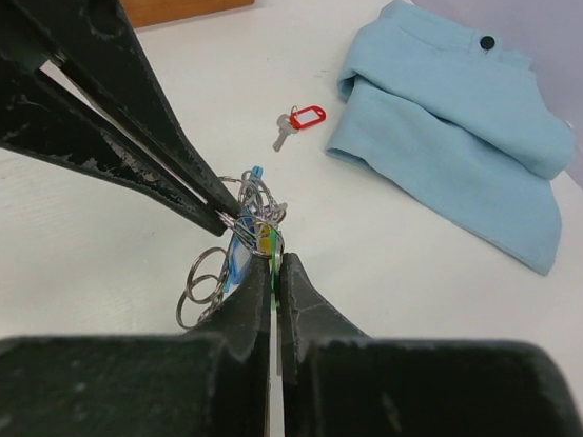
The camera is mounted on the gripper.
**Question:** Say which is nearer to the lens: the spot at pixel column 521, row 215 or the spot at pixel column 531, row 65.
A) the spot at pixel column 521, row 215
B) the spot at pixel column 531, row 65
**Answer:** A)

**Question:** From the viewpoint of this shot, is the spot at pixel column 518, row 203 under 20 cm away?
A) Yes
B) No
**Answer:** B)

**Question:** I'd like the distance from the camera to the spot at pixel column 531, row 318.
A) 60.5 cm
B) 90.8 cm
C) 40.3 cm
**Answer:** C)

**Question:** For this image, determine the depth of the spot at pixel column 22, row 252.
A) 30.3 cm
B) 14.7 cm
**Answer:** A)

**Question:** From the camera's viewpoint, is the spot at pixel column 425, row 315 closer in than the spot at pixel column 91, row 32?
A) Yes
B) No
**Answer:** B)

